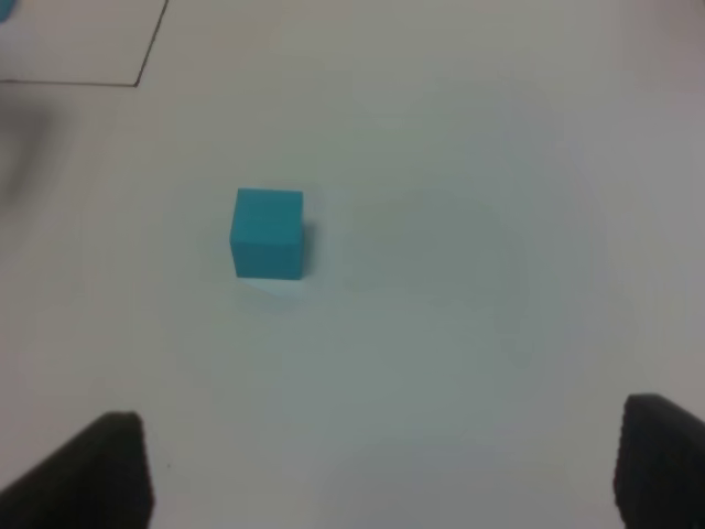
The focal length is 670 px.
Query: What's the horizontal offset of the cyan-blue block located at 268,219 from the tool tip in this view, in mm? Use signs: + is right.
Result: -45
